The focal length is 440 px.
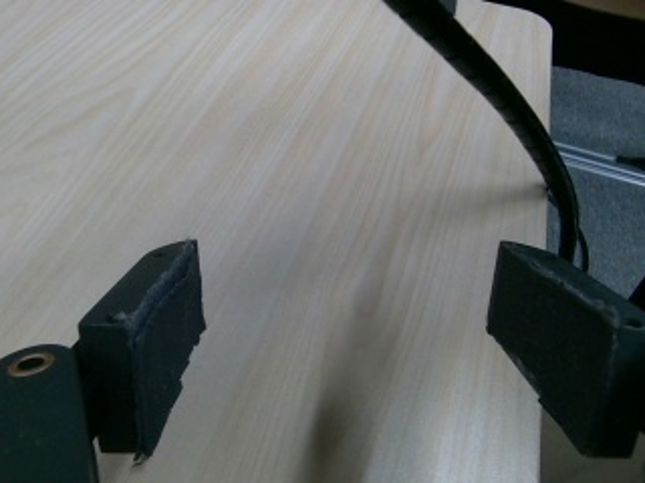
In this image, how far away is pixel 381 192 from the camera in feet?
0.71

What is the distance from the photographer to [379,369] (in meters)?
0.16

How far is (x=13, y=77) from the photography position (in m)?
0.25

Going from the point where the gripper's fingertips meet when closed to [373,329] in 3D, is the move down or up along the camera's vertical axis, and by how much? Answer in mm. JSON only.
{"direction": "down", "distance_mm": 27}

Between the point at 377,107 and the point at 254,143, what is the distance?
3.05 inches

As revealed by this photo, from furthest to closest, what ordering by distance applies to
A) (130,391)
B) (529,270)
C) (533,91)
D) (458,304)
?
(533,91), (458,304), (529,270), (130,391)

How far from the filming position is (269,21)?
1.004 ft

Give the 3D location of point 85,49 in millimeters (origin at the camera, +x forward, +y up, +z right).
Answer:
(270, 122, -150)

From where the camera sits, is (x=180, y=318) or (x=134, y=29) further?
(x=134, y=29)

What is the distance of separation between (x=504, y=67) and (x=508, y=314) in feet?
0.82

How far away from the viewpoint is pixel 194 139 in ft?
0.75

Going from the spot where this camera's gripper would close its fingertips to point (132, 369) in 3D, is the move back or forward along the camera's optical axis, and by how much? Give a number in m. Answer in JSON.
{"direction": "back", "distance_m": 0.046}

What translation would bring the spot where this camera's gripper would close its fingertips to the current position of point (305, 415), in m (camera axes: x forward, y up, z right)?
(0.037, -0.053, -0.012)

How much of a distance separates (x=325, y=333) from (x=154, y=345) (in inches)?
4.04

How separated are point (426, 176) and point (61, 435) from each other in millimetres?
201

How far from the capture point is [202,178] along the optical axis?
213 millimetres

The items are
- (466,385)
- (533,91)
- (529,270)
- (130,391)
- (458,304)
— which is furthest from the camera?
(533,91)

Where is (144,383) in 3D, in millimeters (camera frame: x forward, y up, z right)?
(69, -23, -29)

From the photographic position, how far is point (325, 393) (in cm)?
15.6

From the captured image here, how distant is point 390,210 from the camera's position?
21.0 centimetres

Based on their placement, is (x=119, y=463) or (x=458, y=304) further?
(x=458, y=304)

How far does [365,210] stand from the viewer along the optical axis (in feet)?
0.69

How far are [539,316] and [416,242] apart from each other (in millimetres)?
115

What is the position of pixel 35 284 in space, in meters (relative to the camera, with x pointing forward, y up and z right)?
(0.171, -0.017, -0.116)

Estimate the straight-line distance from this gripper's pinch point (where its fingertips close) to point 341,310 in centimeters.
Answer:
6.6

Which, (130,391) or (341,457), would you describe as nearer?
(130,391)
